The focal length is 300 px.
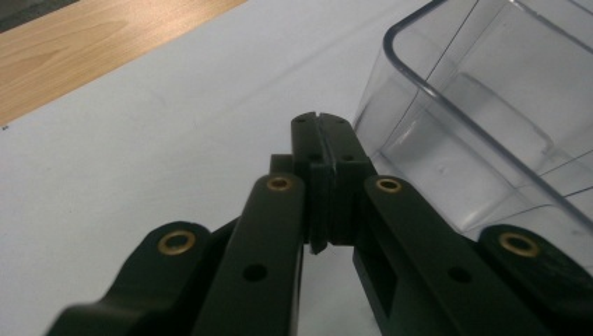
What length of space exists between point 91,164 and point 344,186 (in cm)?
14.0

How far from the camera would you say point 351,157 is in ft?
0.301

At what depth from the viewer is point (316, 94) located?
0.182m

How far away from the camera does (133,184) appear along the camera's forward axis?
6.08 inches

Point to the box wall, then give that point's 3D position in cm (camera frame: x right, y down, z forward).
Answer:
(483, 126), at (11.4, -2.5, 18.4)

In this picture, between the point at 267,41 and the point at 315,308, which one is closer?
the point at 315,308

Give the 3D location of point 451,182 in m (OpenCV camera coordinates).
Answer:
(0.084, 0.008, 0.164)

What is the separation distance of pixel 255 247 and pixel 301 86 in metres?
0.140

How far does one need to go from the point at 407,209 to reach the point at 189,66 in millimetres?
163

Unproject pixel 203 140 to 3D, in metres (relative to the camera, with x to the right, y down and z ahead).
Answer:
(-0.051, -0.015, 0.166)

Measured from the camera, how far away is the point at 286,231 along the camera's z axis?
0.213 ft

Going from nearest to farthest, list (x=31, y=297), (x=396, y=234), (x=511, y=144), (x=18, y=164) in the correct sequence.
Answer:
(x=396, y=234) < (x=31, y=297) < (x=18, y=164) < (x=511, y=144)

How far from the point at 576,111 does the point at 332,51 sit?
0.153 metres

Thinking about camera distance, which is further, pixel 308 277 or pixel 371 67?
pixel 371 67

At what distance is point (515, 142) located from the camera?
0.588 ft

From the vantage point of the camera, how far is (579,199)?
0.531ft

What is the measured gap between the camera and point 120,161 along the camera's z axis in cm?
15.9

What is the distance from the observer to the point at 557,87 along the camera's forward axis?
0.190 m
